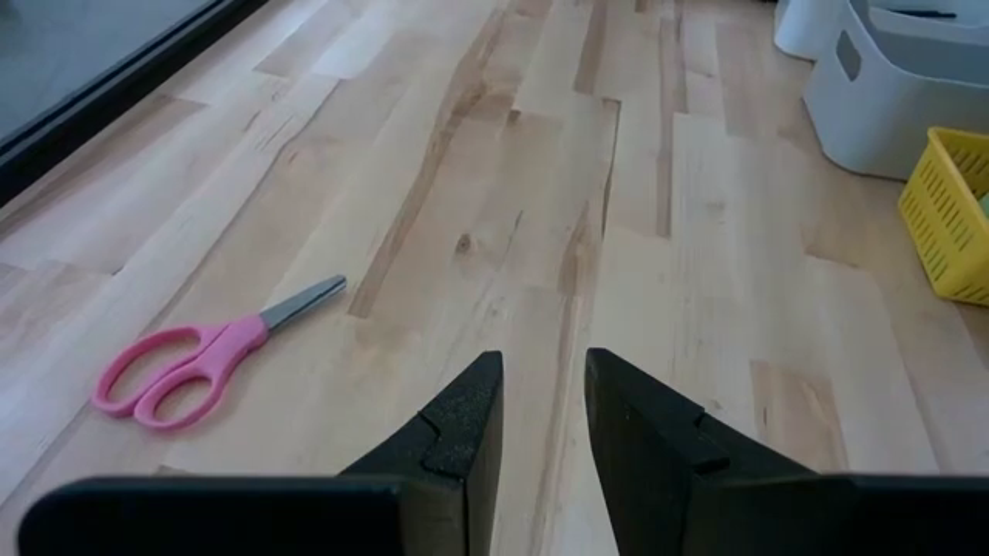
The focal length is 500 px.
(1) does the gripper need to shift left to line up with the scissors @ (227, 340)
Return JSON.
Solution: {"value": true}
(2) How far must the jaws travel forward to reach the level of the scissors @ (227, 340) (mm)? Return JSON.
Solution: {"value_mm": 128}
